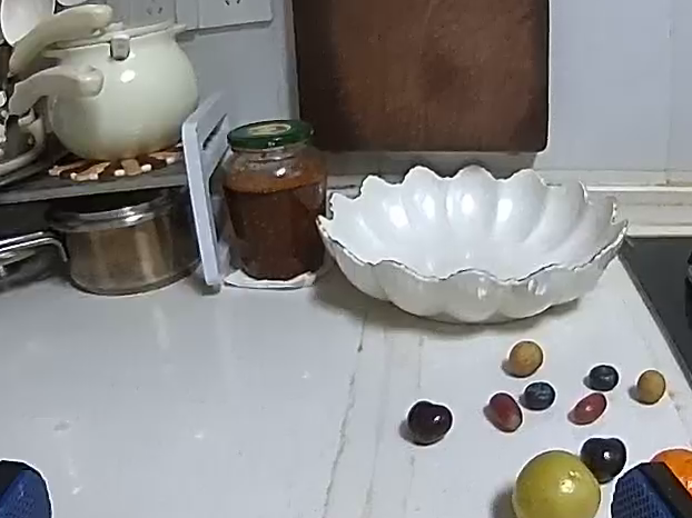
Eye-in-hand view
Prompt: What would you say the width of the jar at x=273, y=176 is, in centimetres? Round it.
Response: Roughly 9 centimetres

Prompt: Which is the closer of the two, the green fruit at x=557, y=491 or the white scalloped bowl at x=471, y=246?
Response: The green fruit

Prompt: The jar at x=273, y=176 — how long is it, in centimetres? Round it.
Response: Roughly 15 centimetres

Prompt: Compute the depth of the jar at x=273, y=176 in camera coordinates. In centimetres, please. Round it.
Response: Roughly 63 centimetres

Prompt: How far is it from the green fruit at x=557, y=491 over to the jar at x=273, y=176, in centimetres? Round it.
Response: Roughly 40 centimetres

